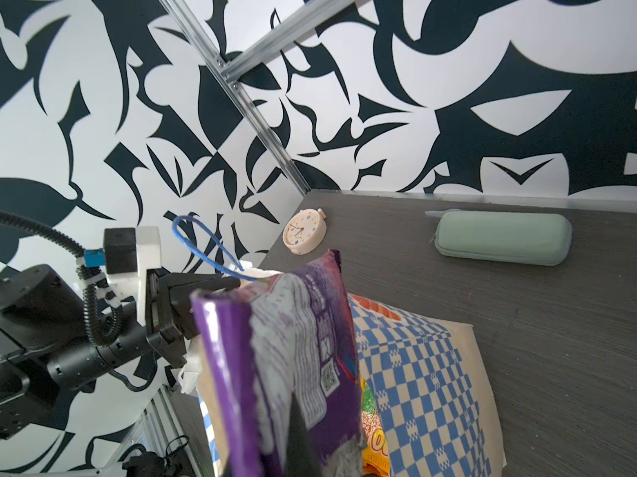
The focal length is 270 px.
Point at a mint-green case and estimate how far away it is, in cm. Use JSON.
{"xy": [502, 237], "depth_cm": 42.7}
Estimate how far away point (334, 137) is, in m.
0.700
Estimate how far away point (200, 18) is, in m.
0.649
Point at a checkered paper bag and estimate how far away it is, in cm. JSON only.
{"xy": [420, 382], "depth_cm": 23.9}
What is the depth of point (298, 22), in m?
0.480
